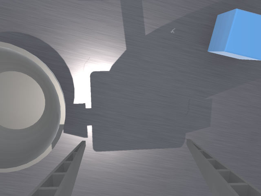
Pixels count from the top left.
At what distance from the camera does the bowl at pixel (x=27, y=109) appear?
~0.175 m
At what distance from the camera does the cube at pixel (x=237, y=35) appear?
~0.152 m
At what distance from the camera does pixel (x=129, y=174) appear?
~0.198 m
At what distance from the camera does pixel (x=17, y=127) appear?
~0.177 m
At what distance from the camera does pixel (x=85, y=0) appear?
~0.166 m
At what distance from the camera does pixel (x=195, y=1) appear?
~0.173 m
